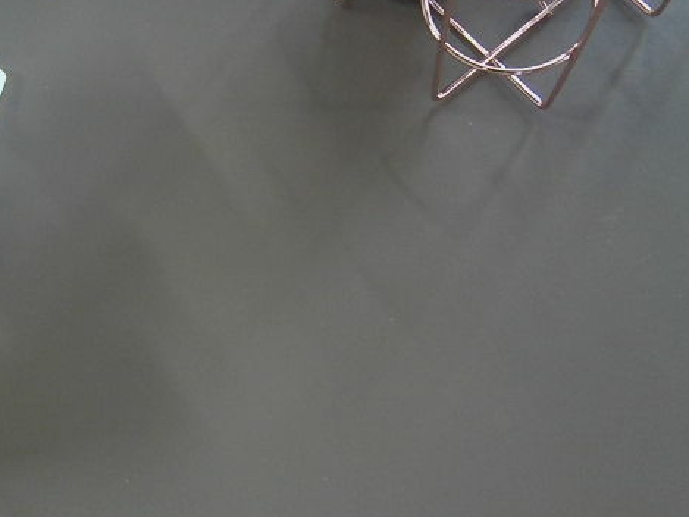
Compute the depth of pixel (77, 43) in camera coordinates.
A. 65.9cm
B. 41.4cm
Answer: B
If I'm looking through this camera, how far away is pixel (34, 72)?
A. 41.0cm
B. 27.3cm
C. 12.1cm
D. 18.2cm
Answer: A
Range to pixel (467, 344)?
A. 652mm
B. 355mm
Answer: B
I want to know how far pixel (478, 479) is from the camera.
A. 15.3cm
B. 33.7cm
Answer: B
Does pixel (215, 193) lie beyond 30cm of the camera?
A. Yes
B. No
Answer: A
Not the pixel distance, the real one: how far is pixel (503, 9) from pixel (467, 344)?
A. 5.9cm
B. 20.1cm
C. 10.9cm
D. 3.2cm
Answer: B
